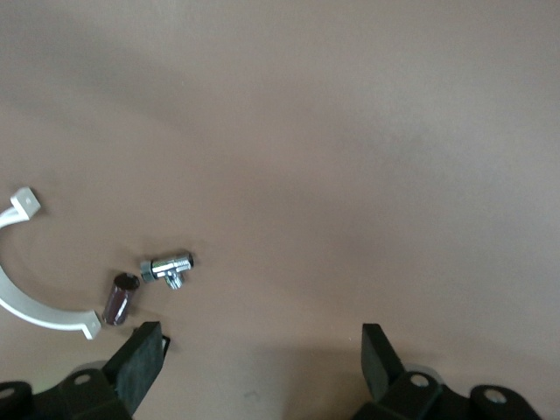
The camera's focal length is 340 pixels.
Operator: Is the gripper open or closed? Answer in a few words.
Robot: It is open.
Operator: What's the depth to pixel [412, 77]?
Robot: 32.7 cm.
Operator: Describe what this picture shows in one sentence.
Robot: Two black gripper fingers reach in over a plain beige-brown surface, with a curved white part, a dark reddish-brown cylinder and a shiny chrome T-shaped fitting on the left.
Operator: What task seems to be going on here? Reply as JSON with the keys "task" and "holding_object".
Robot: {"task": "possibly approaching or picking up small parts from a plain surface", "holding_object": false}
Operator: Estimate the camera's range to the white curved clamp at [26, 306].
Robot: 41.1 cm.
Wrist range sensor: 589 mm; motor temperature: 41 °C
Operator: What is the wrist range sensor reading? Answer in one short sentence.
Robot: The wrist range sensor reads 589 mm.
